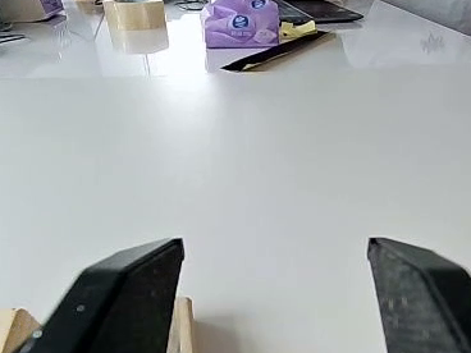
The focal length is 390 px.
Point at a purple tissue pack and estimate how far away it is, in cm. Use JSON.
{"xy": [241, 19], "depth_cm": 57.8}
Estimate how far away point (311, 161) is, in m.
0.30
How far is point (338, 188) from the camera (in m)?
0.27
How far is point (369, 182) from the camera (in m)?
0.28
